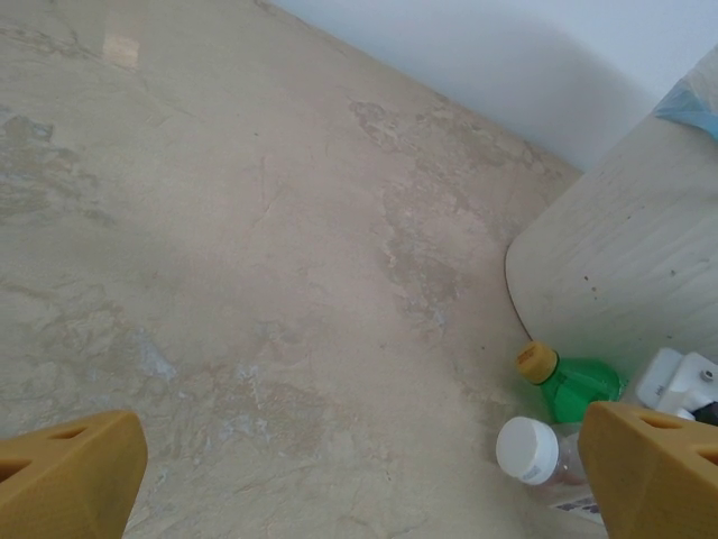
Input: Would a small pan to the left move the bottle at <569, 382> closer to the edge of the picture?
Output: yes
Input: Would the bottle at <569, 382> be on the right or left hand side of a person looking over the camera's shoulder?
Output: right
